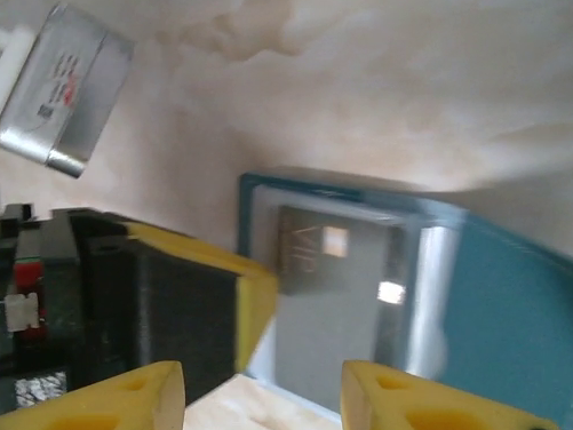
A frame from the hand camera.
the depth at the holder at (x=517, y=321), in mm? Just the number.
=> 157
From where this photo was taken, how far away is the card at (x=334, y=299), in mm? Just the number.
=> 189
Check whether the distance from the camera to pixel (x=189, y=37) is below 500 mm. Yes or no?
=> yes
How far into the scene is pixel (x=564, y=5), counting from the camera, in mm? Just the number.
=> 134
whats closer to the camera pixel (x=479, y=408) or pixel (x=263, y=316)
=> pixel (x=479, y=408)
